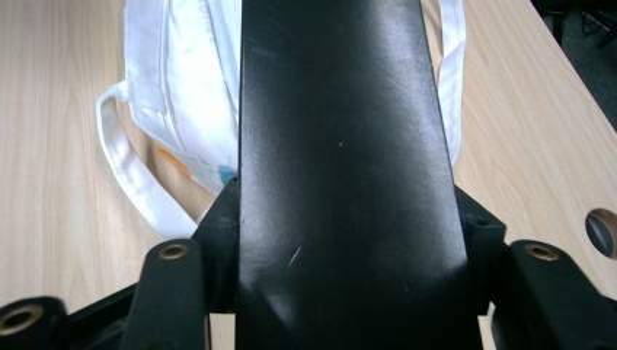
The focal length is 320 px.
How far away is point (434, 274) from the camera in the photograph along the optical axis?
7.1 centimetres

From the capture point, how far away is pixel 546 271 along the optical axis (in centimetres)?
6.2

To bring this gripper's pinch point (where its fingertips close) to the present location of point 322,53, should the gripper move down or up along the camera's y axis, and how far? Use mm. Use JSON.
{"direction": "up", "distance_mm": 40}

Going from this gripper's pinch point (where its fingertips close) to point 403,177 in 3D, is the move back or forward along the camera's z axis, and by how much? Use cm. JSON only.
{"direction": "back", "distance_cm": 3.4}

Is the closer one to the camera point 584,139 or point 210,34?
point 210,34

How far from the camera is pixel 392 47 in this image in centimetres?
9.0

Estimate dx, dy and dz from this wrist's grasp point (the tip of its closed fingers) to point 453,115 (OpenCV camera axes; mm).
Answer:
(132, -63, 194)

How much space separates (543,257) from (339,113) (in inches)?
2.20

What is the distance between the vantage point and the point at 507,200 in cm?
29.9

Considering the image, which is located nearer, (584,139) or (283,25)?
(283,25)

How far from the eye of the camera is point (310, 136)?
0.264 ft

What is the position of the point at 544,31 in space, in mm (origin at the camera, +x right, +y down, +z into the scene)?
(298, -180, 394)

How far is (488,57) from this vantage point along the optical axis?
0.36m

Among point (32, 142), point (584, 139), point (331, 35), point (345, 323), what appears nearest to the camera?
point (345, 323)

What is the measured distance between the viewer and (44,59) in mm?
275

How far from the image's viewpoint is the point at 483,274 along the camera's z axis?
0.07 metres

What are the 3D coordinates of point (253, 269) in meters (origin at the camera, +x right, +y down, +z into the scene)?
(-0.012, 0.021, 0.071)

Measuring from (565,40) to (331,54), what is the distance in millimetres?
1791

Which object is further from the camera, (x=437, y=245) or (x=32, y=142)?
(x=32, y=142)

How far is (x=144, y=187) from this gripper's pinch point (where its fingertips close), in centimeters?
17.0

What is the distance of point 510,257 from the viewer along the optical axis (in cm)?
6.8

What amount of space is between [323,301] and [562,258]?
0.167 feet

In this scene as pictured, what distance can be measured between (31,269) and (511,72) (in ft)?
1.59

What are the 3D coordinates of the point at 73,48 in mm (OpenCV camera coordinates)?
(-211, -113, 283)

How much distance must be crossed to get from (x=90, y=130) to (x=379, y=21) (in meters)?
0.26

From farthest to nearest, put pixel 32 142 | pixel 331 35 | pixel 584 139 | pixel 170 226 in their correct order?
pixel 584 139 → pixel 32 142 → pixel 170 226 → pixel 331 35

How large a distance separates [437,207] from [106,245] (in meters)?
0.24
